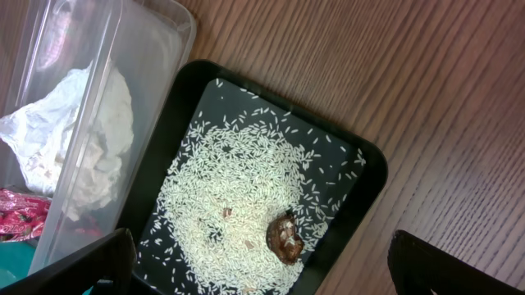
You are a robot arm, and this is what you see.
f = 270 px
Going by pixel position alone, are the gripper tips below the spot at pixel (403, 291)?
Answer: No.
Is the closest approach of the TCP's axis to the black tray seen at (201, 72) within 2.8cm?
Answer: No.
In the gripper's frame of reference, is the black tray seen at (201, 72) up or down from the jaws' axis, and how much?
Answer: Up 3.2cm.
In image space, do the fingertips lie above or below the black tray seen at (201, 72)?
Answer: Below.
